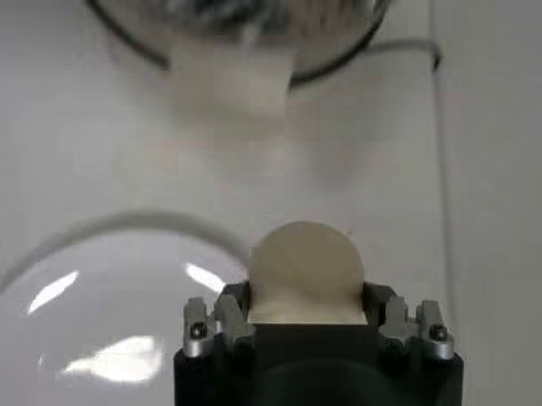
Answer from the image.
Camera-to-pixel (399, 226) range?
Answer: About 0.422 m
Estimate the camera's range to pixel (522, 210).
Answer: About 0.385 m
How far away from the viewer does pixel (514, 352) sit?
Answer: About 0.389 m
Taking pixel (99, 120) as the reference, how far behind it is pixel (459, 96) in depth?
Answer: About 0.082 m
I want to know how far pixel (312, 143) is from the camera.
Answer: About 0.419 m
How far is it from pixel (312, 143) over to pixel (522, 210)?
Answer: About 0.242 m
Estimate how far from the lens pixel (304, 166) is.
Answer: About 0.413 m
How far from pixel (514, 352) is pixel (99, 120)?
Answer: About 0.511 m
